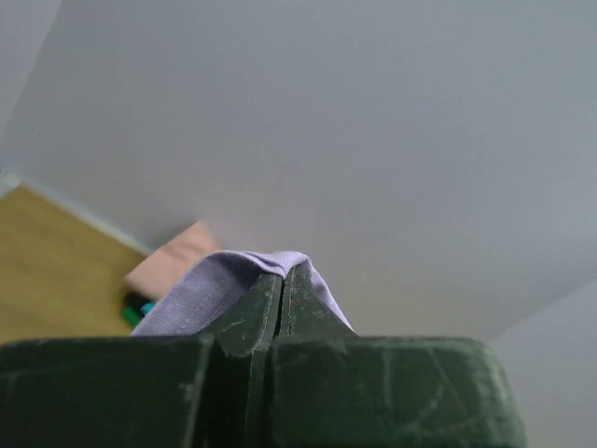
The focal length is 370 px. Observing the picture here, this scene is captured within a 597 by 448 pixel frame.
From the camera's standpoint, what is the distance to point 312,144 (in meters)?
0.658

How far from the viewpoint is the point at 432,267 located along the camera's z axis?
84.2 centimetres

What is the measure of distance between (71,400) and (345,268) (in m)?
0.819

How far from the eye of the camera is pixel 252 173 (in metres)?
0.691

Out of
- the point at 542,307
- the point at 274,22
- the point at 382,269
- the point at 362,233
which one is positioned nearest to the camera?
the point at 274,22

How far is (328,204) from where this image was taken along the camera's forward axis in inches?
28.96

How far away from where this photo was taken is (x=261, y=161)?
0.678 m

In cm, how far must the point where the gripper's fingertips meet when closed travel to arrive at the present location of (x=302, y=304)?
5.3

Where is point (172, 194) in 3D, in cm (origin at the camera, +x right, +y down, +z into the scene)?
(-25.4, -6.8, 71.7)

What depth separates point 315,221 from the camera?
76.0 cm

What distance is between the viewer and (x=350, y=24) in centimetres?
54.5

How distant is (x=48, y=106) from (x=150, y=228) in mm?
278

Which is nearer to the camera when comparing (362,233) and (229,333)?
(229,333)

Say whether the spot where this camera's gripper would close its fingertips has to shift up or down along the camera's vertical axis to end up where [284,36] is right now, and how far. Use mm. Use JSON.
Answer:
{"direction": "up", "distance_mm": 309}

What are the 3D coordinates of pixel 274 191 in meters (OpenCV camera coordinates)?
(-0.052, -0.073, 0.716)

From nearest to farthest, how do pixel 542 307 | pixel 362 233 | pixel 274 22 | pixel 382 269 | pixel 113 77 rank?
pixel 274 22 < pixel 113 77 < pixel 362 233 < pixel 382 269 < pixel 542 307

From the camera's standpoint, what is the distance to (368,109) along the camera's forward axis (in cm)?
62.2

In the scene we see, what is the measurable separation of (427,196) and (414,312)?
348 mm

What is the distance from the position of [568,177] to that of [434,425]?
85.9 cm

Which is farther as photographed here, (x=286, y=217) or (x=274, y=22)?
(x=286, y=217)

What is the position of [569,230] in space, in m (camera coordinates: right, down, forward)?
(0.583, 0.002, 0.784)

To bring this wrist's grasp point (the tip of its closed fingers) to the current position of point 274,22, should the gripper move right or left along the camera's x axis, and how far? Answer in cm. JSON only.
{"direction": "left", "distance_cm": 3.4}

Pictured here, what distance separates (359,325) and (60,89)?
818 millimetres

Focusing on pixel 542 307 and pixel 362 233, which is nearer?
pixel 362 233

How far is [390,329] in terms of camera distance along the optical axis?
38.17 inches

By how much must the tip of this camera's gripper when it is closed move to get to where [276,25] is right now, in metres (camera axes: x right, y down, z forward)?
(-0.031, -0.321, 0.394)

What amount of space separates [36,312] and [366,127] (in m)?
0.610
